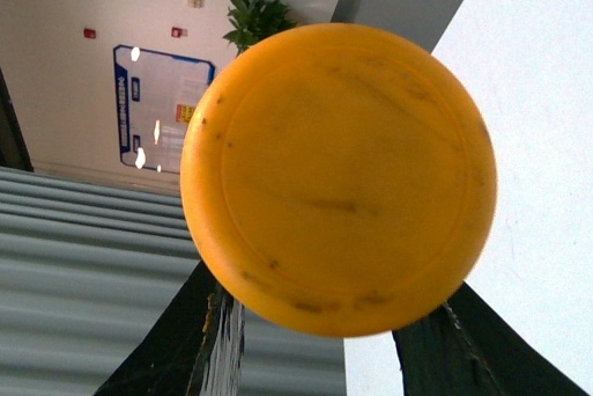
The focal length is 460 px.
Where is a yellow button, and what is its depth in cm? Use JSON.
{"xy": [338, 178], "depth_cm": 6.5}
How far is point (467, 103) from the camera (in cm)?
6.8
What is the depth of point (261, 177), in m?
0.064
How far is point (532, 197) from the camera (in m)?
0.362
